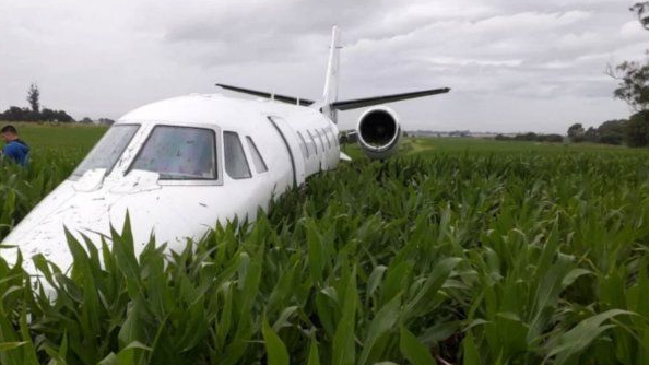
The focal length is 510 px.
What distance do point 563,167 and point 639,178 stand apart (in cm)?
200

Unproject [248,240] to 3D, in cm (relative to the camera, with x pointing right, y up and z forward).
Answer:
(-43, -33, 289)

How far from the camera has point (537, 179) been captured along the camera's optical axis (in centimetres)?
651

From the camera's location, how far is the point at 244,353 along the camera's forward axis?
1900 mm

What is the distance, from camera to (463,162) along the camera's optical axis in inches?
341

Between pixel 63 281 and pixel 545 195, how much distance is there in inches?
192

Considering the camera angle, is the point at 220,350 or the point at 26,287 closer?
the point at 220,350

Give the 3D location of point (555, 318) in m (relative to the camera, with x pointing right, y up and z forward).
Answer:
(1.02, -0.60, 2.24)

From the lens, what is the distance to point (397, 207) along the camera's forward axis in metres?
4.49

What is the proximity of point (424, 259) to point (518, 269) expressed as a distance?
57cm

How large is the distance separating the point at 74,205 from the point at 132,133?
4.07 feet

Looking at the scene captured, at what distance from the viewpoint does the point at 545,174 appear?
27.3ft

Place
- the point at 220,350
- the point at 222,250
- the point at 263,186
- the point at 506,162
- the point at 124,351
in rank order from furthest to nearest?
the point at 506,162, the point at 263,186, the point at 222,250, the point at 220,350, the point at 124,351

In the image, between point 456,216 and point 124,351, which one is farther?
point 456,216

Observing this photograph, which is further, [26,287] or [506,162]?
[506,162]

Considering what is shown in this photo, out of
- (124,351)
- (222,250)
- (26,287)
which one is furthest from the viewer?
(222,250)

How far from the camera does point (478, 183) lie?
234 inches

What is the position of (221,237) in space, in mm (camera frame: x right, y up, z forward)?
(-638, -341, 3121)

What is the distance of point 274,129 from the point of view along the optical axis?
19.6 feet

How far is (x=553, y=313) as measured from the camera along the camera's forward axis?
6.98 feet

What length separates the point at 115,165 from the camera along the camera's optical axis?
13.6ft

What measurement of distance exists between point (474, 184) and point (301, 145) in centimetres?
225

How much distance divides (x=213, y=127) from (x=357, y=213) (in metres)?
1.71
